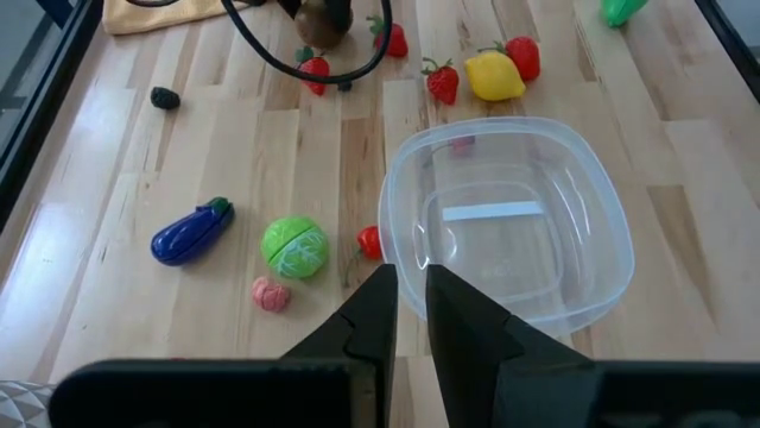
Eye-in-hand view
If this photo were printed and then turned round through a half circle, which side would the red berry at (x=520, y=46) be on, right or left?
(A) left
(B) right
A
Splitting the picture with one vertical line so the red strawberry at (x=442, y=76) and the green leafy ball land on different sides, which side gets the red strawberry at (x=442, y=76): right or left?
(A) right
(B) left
A
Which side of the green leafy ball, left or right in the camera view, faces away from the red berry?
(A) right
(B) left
B
